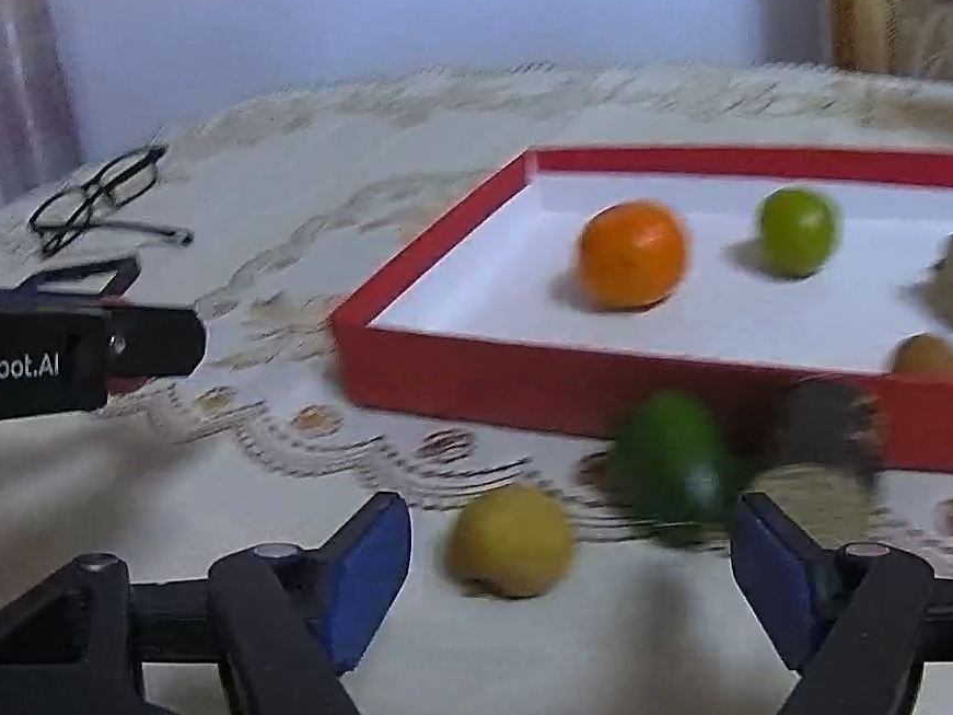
Imagine a barrier running down the left edge of the frame. Which would be nearer to it sideways, the yellow-brown round fruit near column 510, row 540 or the green fruit near column 795, row 219?
A. the yellow-brown round fruit
B. the green fruit
Answer: A.
Reading the objects left to right like words in a sentence, does the yellow-brown round fruit near column 510, row 540 come after or before the green fruit near column 795, row 219?
A. before
B. after
Answer: A.
Compared with the green fruit near column 795, row 219, does the yellow-brown round fruit near column 510, row 540 have more room between it and the photo's bottom edge?
A. no
B. yes
Answer: A.
